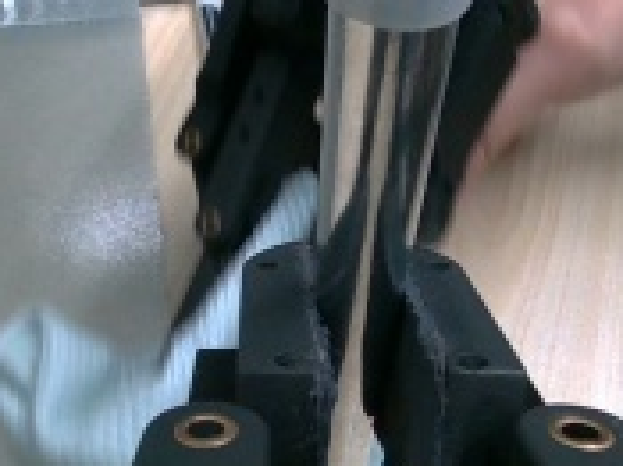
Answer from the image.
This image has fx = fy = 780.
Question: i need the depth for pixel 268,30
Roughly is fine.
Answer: 7 inches.

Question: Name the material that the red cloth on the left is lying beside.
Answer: The cloth is pale blue, not red.

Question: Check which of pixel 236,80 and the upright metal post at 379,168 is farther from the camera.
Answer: Pixel 236,80.

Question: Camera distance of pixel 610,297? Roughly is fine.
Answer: 10 inches.

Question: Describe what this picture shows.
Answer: A shiny upright cylinder is seen between black gripper parts, with a pale blue striped cloth, a black object and part of a hand behind it on a light wooden surface.

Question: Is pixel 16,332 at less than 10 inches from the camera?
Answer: Yes.

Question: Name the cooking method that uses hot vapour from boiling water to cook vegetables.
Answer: Steaming

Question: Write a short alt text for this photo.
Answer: A shiny cylindrical post stands between black gripper parts above a light wood surface.

